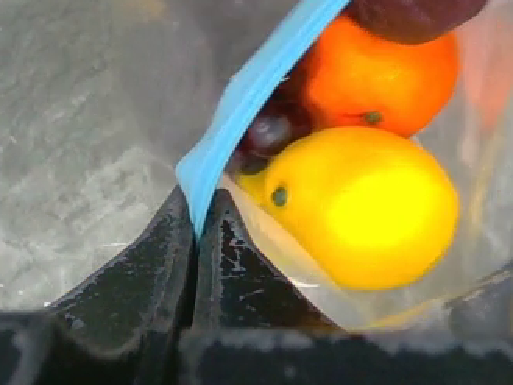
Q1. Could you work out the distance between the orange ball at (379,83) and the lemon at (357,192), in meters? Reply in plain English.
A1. A string stretched from the orange ball at (379,83) to the lemon at (357,192) would measure 0.043 m.

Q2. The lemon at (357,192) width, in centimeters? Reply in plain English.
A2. The width of the lemon at (357,192) is 6.3 cm.

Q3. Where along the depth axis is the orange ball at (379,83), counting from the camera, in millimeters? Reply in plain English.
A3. From where the picture was taken, the orange ball at (379,83) is about 246 mm away.

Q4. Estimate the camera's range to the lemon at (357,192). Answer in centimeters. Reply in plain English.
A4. The distance from the camera to the lemon at (357,192) is 23.1 cm.

